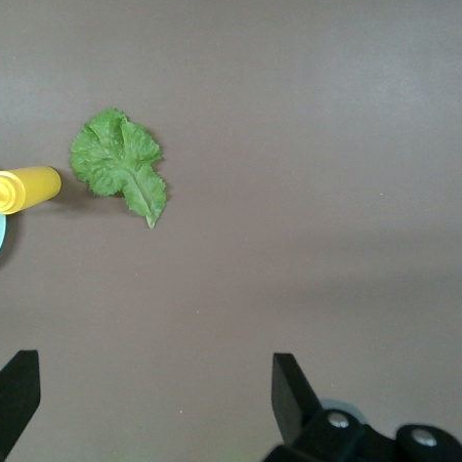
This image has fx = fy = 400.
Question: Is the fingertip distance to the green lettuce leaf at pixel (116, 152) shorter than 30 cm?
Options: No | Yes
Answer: No

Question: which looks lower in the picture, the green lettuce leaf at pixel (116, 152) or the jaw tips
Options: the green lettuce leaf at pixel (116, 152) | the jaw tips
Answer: the jaw tips

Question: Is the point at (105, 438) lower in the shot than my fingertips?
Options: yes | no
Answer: yes

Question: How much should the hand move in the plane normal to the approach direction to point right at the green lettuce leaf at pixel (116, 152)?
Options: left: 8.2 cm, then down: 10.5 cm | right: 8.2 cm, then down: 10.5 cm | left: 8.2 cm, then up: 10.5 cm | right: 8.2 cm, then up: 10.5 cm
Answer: left: 8.2 cm, then up: 10.5 cm

